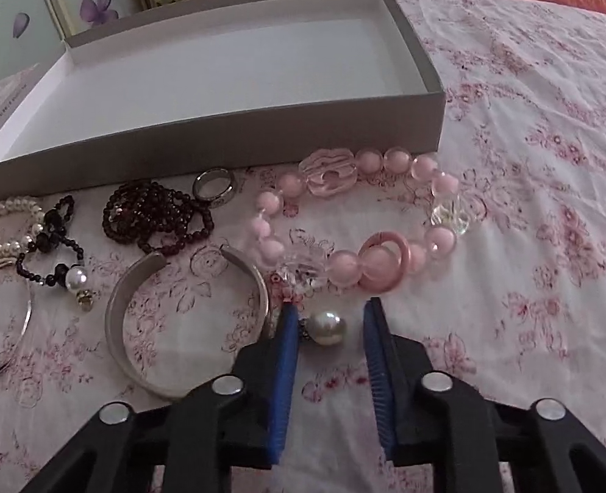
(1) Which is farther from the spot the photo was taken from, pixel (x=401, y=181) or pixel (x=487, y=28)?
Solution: Pixel (x=487, y=28)
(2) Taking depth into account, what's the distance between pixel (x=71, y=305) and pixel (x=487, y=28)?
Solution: 34.7 centimeters
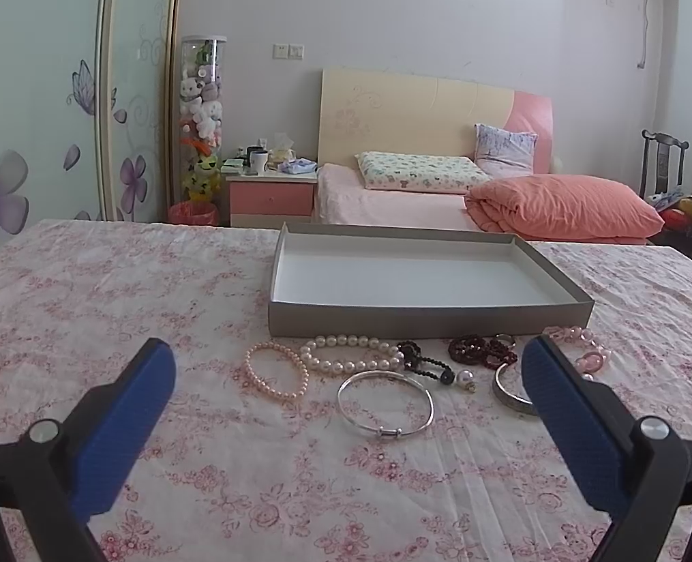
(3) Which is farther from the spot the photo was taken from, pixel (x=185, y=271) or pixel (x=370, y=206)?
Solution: Pixel (x=370, y=206)
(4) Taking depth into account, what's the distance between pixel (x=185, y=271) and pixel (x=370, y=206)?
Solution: 134.4 centimeters
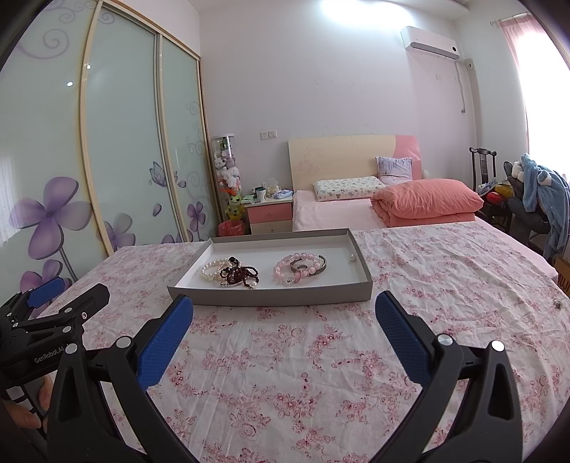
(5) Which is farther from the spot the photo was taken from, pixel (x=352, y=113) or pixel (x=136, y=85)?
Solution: Pixel (x=352, y=113)
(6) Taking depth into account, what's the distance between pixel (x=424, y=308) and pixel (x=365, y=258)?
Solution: 17.3 centimeters
